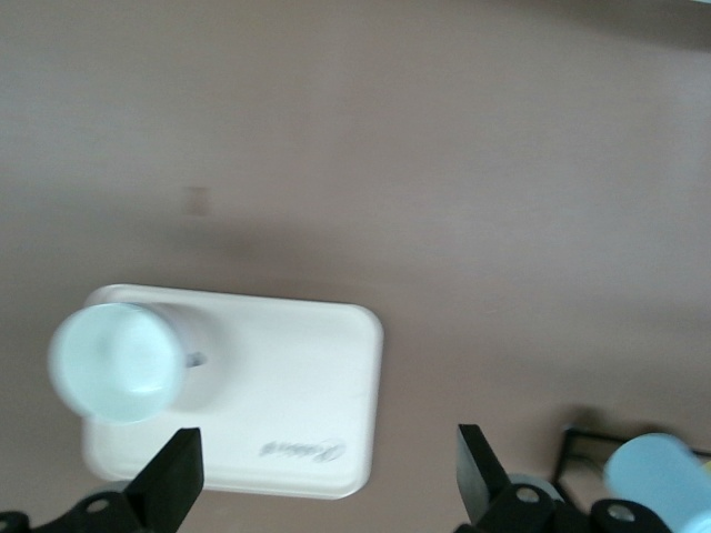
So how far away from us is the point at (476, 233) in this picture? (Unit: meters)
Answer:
0.446 meters
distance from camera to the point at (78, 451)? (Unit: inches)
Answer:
19.0 inches
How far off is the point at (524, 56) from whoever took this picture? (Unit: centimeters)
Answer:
42.2 centimeters
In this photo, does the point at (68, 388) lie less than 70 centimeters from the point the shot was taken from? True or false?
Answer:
true
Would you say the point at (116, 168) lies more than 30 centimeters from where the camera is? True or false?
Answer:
true
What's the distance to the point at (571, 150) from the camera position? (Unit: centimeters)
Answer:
43.4 centimeters
